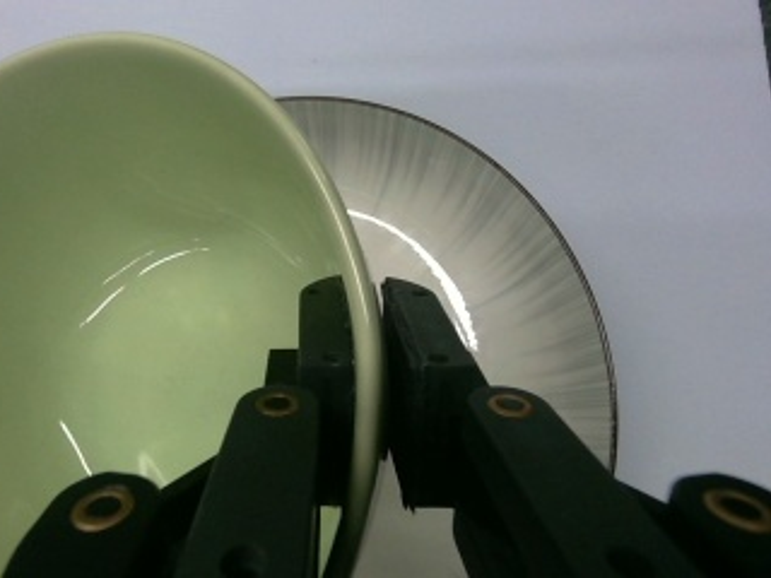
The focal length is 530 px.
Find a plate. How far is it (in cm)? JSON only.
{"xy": [497, 254], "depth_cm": 14.8}
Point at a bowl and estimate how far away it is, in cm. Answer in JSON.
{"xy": [73, 299], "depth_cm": 17.3}
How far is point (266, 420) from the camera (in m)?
0.065
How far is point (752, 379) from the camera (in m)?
0.135
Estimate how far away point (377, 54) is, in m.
0.198
